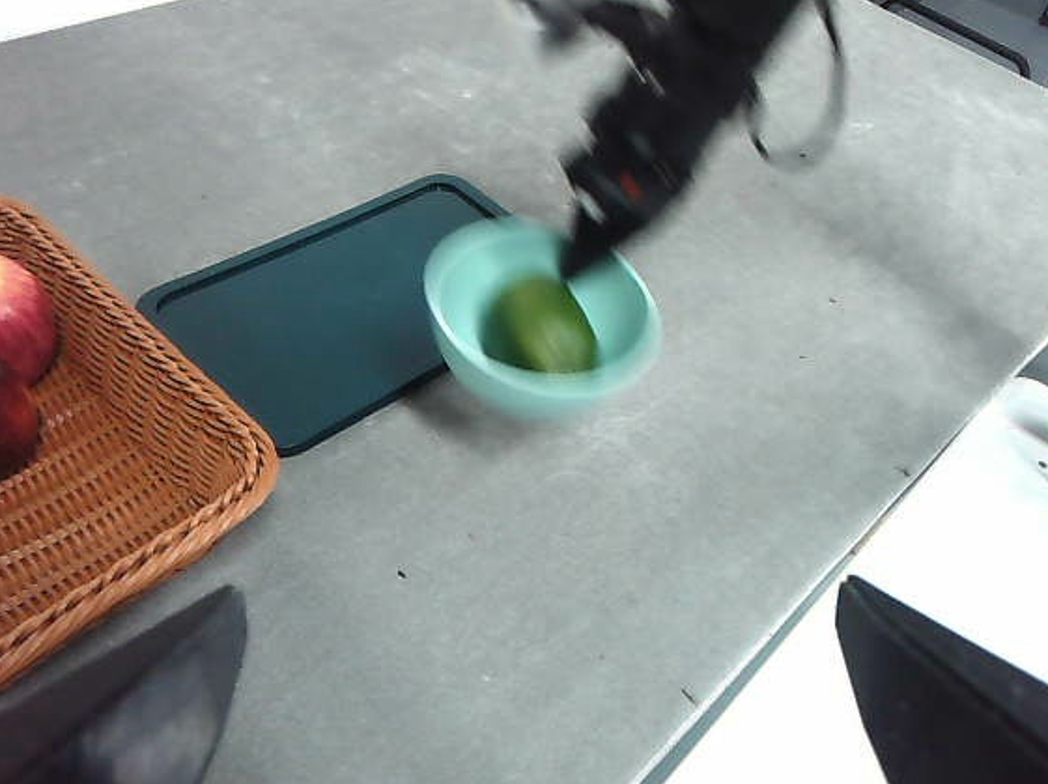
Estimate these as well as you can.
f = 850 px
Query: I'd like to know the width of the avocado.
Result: About 6.5 cm.
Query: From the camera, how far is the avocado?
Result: About 48.1 cm.
